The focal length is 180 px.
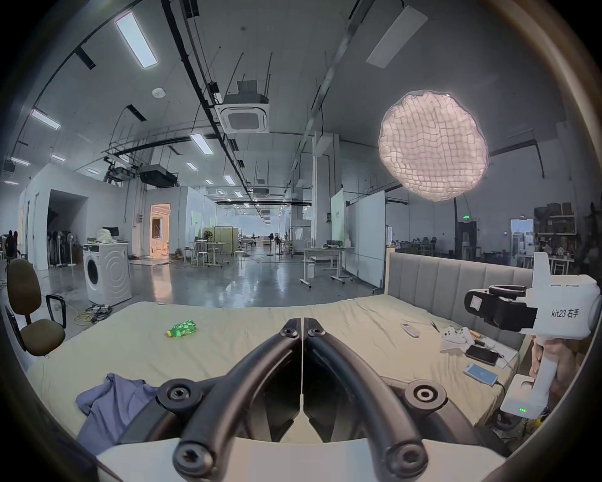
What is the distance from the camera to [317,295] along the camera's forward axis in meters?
2.913

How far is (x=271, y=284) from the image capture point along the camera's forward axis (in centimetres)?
363.0

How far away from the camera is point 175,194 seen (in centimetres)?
601.4

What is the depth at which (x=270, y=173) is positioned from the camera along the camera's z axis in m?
8.203

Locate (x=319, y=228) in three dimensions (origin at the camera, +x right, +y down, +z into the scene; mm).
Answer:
(631, -487, 6384)

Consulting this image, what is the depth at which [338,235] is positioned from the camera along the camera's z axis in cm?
449.1

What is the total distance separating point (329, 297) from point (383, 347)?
2239 mm

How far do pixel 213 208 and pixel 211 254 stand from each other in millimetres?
2554

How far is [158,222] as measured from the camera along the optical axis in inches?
231.24

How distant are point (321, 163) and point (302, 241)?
10.703 feet

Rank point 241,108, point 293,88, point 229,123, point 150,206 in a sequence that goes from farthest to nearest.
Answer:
point 150,206 > point 293,88 > point 229,123 > point 241,108

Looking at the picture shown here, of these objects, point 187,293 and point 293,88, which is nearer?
point 187,293

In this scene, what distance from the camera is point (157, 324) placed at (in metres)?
0.707

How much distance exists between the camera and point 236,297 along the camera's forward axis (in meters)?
2.783

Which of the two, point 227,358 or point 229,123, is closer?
point 227,358

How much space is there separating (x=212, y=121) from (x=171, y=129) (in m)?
2.875

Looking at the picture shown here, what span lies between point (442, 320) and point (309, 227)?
6.938 meters

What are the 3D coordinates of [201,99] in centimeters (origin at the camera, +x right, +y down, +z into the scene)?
(-196.4, -280.4, 241.5)

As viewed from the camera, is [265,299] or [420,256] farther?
[265,299]

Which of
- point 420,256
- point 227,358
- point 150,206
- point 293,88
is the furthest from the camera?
point 150,206

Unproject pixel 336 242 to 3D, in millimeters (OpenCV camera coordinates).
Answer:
(822, 6, 4133)

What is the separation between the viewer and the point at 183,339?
2.105 ft

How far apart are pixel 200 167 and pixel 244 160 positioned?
2089 millimetres
